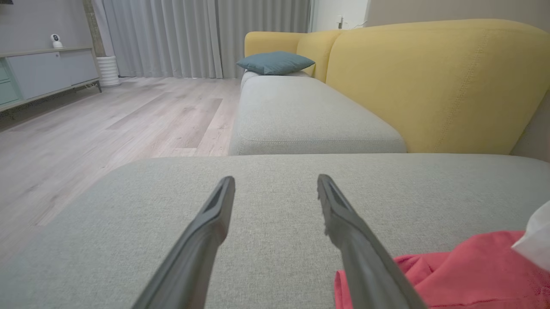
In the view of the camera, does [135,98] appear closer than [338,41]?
No

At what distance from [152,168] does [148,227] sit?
17.0cm

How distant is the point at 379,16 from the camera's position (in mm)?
1399

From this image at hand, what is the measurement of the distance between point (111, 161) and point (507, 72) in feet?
5.219

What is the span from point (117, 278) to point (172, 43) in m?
3.837

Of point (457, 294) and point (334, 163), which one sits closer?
point (457, 294)

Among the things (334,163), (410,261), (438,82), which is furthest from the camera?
(438,82)

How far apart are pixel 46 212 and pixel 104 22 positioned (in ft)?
11.336

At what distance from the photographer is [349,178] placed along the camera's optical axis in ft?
1.179

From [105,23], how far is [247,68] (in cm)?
284.9

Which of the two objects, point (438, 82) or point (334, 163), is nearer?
point (334, 163)

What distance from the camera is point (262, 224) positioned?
0.872 feet

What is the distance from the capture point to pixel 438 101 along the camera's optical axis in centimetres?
58.4

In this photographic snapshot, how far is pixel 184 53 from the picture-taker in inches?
128.15

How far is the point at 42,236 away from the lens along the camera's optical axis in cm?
25.7

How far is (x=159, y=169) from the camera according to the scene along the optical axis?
394 mm

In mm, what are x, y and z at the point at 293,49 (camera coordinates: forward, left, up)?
(2536, -223, 1398)

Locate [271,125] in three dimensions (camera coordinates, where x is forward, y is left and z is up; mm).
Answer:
(652, 10, 120)

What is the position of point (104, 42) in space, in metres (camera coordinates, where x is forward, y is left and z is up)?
(2.891, 2.445, 1.741)

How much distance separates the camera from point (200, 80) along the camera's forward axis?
10.747 ft

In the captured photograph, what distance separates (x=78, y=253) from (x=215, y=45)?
11.950 ft

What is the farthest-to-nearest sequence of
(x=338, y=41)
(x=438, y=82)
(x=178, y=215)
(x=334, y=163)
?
(x=338, y=41)
(x=438, y=82)
(x=334, y=163)
(x=178, y=215)

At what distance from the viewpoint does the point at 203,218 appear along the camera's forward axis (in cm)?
7.8
